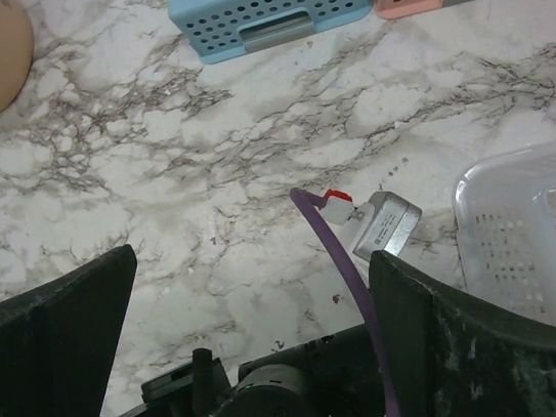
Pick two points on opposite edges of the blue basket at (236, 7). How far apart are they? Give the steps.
Real span ≈ 20.9 cm
Edge pixels: (169, 11), (369, 11)
Span in the image = 369 − 169 = 200 px
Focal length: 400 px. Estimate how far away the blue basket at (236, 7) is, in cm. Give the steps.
Distance = focal length × real span ÷ span in the image = 400 × 20.9 ÷ 200 = 41.8 cm
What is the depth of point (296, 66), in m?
0.447
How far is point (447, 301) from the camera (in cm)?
9.2
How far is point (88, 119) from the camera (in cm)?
54.4
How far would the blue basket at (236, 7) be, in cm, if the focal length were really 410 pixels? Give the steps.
Distance = focal length × real span ÷ span in the image = 410 × 20.9 ÷ 200 = 42.8 cm
